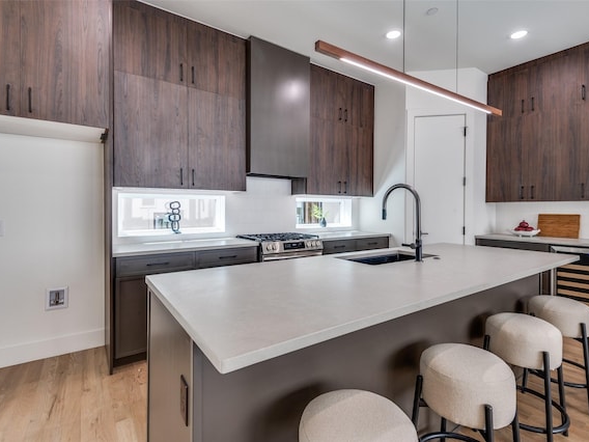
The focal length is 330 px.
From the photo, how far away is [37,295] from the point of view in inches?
108

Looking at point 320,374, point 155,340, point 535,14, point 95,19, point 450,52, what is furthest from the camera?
point 450,52

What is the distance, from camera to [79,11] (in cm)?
229

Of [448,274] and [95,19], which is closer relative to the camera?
[448,274]

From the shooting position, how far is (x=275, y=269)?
5.68 feet

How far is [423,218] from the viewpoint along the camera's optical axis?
13.3ft

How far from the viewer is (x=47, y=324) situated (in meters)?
2.77

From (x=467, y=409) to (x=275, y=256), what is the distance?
87.3 inches

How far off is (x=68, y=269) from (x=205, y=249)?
3.82 ft

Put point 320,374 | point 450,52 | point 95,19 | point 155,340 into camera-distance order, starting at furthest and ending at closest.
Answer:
point 450,52, point 95,19, point 155,340, point 320,374

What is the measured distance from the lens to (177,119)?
2966 millimetres

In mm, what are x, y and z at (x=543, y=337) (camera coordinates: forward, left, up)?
(1565, -1216, -568)

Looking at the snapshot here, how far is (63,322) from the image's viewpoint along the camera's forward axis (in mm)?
2832

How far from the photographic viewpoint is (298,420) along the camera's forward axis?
119 cm

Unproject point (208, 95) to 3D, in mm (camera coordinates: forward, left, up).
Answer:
(3127, 804, 1179)

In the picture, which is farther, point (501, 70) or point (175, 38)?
point (501, 70)

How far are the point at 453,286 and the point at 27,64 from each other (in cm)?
280

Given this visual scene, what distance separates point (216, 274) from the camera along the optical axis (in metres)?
1.60

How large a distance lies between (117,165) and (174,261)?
89 centimetres

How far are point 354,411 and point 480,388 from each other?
0.51 meters

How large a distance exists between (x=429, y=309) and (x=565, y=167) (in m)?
3.09

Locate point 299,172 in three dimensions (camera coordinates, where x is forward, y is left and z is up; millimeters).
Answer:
(3703, -57, 543)
